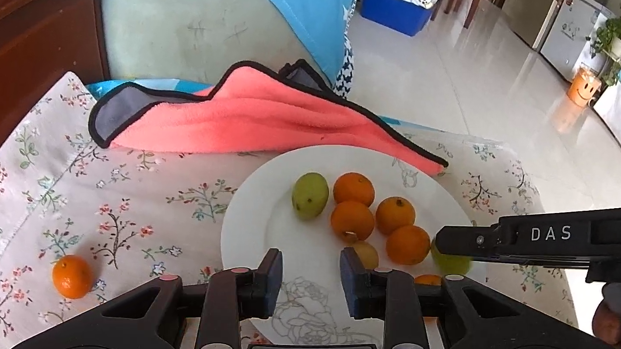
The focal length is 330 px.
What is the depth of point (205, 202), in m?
0.25
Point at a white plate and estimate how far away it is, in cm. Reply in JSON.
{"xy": [260, 212], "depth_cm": 24.0}
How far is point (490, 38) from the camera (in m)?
2.06
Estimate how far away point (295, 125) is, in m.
0.31
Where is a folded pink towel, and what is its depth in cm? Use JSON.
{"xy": [246, 120], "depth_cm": 29.2}
